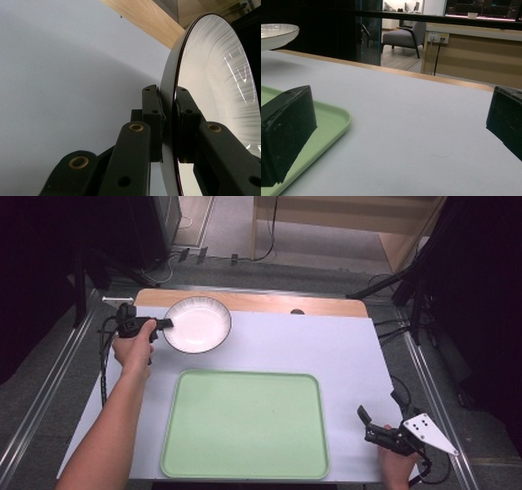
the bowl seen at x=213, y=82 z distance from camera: 7.1 inches.
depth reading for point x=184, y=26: 73.6 inches.
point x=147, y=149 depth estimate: 2.4 inches.
